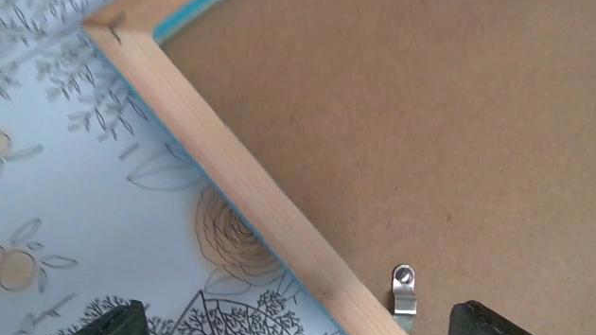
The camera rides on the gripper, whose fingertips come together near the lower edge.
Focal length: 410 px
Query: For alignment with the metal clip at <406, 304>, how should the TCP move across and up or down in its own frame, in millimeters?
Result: Shift 37 mm to the right and 25 mm down.
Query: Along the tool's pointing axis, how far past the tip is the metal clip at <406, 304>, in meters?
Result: Estimated 0.035 m.
